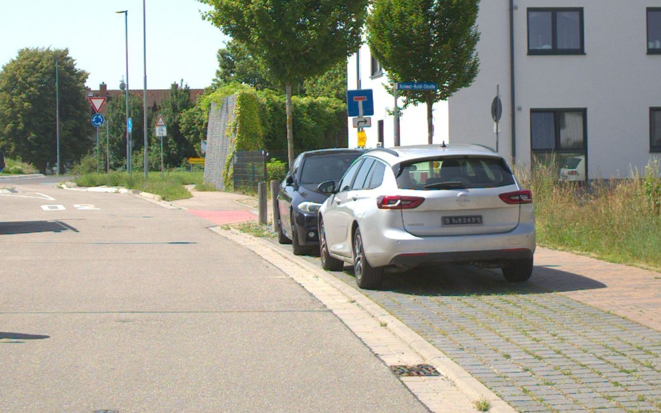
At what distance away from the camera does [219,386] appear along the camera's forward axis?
10852mm

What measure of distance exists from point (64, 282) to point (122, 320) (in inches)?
167

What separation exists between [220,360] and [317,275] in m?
7.88

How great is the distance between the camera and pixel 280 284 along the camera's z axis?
19.0 meters

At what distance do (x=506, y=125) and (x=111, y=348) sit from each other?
115ft

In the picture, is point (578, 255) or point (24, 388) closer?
point (24, 388)

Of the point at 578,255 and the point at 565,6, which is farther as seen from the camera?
the point at 565,6

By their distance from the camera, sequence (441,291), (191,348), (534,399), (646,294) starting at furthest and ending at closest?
(441,291)
(646,294)
(191,348)
(534,399)

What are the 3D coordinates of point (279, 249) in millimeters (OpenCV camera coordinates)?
(-770, 654, 25316)

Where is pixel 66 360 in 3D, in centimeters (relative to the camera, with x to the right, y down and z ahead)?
(-191, 111, 1210)

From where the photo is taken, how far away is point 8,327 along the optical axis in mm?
14280

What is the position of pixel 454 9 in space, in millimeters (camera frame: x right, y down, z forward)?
(2782, -4375, 37420)

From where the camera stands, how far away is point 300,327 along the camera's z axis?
1448cm

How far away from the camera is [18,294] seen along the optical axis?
1755 cm

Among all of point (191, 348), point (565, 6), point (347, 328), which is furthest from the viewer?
point (565, 6)

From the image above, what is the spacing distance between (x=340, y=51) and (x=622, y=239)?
970 centimetres

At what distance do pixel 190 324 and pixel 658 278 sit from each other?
5.75 meters

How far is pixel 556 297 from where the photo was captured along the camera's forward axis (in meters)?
16.3

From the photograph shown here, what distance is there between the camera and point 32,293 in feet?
58.0

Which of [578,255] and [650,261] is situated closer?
[650,261]

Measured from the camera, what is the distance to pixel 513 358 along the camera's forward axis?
475 inches

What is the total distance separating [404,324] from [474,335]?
1.16 m

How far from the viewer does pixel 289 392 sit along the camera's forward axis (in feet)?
34.9
